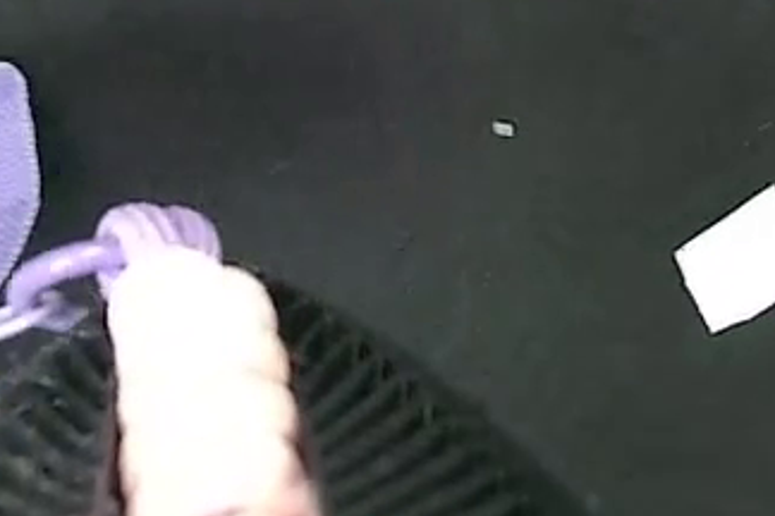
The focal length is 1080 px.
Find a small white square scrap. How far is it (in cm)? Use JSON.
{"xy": [747, 259], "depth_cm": 22.4}
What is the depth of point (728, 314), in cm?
22.7
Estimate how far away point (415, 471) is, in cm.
9.9
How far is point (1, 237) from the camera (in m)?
0.183
